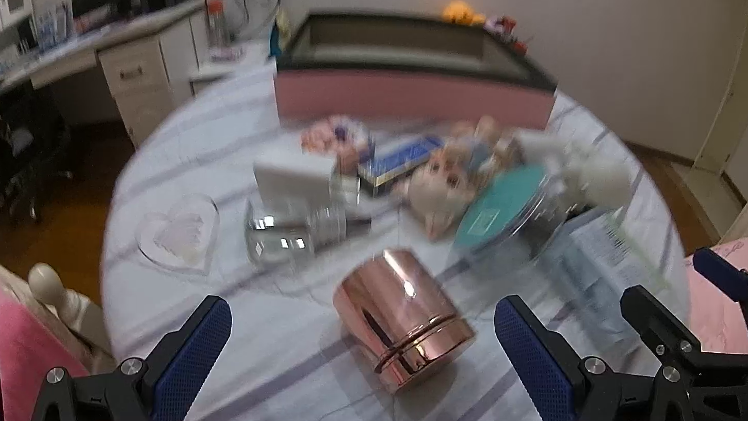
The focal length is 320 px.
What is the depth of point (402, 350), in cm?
10.4
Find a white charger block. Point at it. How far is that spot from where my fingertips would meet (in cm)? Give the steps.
Where the fingertips would meet: at (359, 289), depth: about 13.1 cm
White charger block: at (285, 172), depth: about 17.7 cm
Forward = object depth - fingertip depth = 17.7 - 13.1 = 4.6 cm
Right of the fingertips: about -4.2 cm
Down from the fingertips: about -5.4 cm
Total distance = sqrt(forward^2 + right^2 + down^2) = sqrt(4.6^2 + (-4.2)^2 + (-5.4)^2) = 8.2 cm
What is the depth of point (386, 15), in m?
0.403
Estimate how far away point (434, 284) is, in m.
0.125
